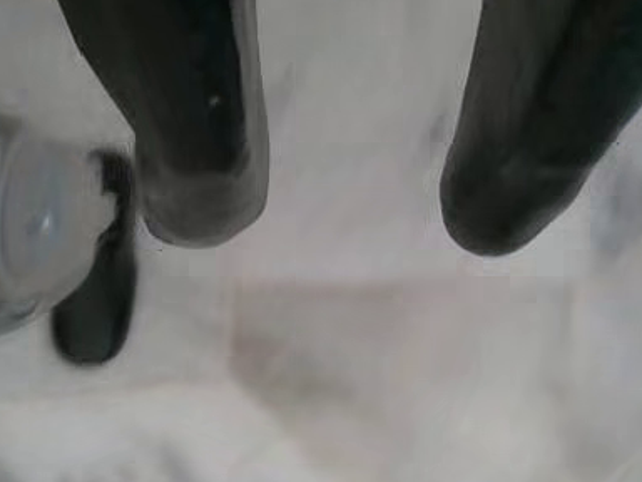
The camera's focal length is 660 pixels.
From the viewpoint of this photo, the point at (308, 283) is 612 mm away.
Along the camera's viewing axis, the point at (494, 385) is 631 mm out.
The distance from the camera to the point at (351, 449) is 606 mm.
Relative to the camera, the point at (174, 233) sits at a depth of 96 mm.
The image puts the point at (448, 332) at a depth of 628 mm.
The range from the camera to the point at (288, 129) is 620 mm.
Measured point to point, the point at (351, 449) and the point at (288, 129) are 302 mm apart.
